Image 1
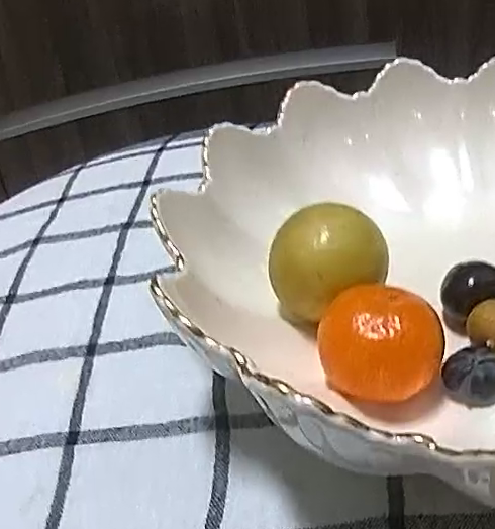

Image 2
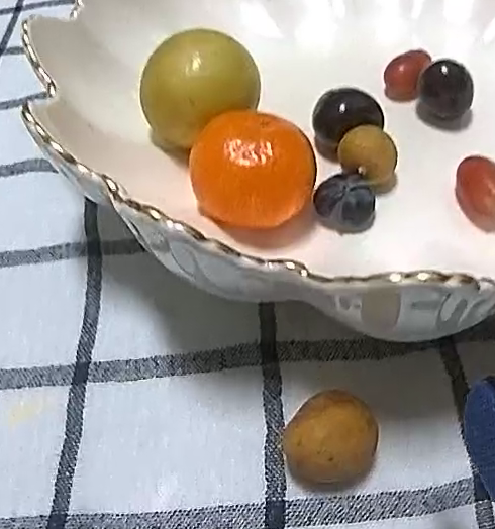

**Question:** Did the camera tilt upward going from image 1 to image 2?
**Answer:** no

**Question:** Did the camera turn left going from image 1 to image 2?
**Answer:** no

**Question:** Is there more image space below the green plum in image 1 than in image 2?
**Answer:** no

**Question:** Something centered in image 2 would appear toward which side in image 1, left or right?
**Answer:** right

